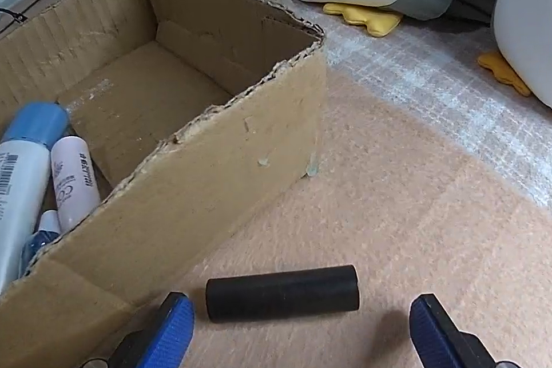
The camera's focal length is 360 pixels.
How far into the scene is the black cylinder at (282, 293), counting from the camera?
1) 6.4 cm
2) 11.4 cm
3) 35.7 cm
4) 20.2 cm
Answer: 2
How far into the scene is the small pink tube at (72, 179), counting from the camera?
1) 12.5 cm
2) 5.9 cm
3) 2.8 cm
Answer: 1
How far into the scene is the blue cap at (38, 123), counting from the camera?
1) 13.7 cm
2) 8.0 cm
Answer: 1
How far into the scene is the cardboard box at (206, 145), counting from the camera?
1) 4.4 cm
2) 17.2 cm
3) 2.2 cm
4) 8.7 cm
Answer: 4
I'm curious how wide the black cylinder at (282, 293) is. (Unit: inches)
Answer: 0.7 in
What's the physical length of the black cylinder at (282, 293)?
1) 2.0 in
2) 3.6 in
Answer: 1
